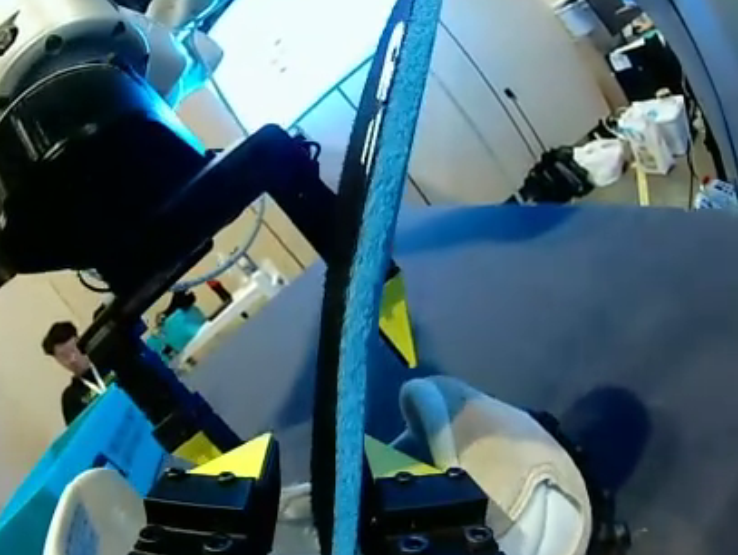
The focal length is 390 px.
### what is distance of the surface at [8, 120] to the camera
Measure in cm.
about 7.4 cm

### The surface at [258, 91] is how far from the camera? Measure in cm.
about 159.1 cm

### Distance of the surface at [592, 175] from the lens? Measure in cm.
about 187.3 cm

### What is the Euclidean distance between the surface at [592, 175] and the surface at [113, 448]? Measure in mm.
about 2350 mm

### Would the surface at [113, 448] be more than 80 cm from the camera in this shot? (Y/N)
N

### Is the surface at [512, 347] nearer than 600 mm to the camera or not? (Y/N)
Y

